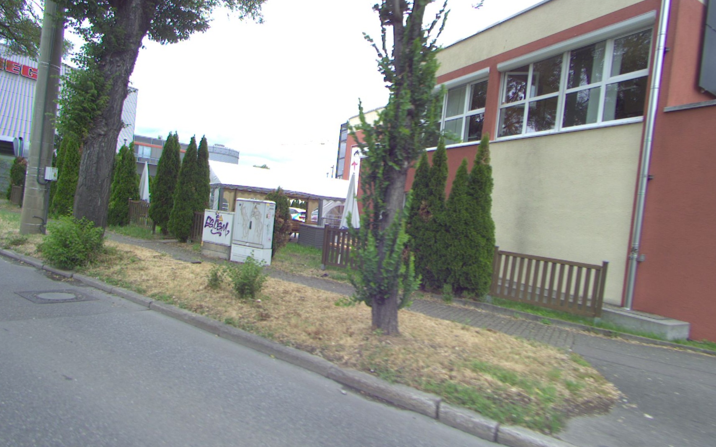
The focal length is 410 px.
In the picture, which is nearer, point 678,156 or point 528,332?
point 528,332

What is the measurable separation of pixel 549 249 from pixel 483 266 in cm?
249

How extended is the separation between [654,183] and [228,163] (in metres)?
14.9

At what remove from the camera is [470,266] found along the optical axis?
8.23m

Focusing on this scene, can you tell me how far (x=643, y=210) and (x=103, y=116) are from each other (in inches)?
420

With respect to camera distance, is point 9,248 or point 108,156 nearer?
point 108,156

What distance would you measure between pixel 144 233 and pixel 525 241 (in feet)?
39.7

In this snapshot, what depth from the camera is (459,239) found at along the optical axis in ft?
27.5

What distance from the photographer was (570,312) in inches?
297

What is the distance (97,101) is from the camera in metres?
8.03

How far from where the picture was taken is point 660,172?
7805 mm

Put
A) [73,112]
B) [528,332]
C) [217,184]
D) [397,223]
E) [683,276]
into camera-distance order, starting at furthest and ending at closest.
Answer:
[217,184]
[73,112]
[683,276]
[528,332]
[397,223]

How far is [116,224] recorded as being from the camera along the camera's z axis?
1526cm

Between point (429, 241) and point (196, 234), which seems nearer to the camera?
point (429, 241)

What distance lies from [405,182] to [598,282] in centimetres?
470

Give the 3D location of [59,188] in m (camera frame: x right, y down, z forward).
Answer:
(-12.52, -1.41, 17.12)

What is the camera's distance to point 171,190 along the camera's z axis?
1415cm

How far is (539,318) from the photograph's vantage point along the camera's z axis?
24.3ft

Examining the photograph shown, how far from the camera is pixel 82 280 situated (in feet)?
23.1

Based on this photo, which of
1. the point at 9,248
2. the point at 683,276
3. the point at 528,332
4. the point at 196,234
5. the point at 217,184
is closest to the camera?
the point at 528,332

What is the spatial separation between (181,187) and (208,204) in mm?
970

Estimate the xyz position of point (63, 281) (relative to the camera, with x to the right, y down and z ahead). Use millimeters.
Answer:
(-5023, 960, 6941)

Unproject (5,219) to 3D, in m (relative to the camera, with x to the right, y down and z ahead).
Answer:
(-11.42, -0.12, 13.17)
